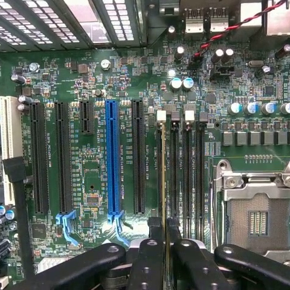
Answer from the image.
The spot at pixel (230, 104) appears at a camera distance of 18.4 cm.
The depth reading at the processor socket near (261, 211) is 18.8 cm.
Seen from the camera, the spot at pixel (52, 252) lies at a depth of 20.1 cm.
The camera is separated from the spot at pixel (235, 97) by 18.7 cm.
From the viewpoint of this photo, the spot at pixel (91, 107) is 18.9 cm away.
